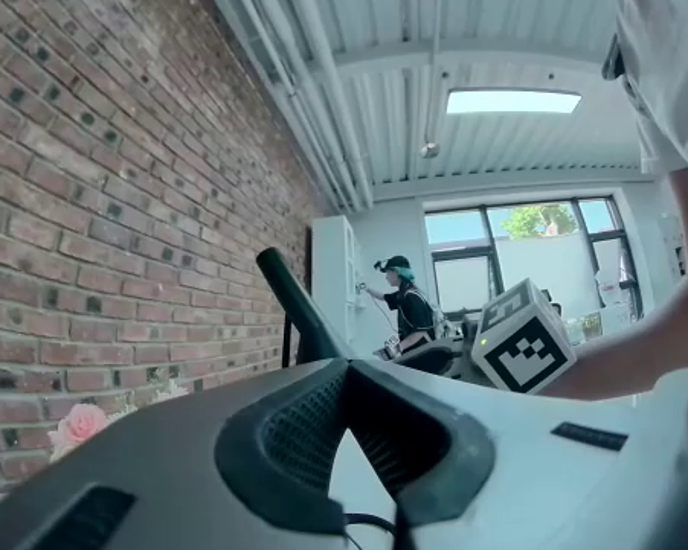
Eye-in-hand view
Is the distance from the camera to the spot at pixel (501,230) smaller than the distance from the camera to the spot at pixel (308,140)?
Nope.

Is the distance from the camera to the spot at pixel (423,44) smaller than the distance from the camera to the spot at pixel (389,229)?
Yep.

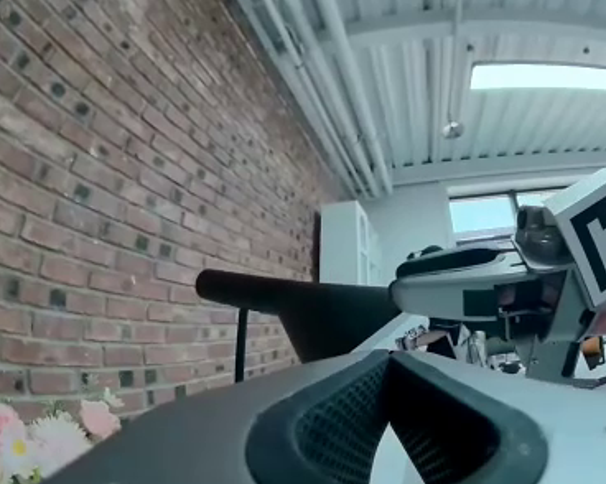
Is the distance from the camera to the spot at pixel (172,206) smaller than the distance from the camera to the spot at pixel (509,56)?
Yep.

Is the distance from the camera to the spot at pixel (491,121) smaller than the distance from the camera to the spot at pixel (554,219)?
Nope.

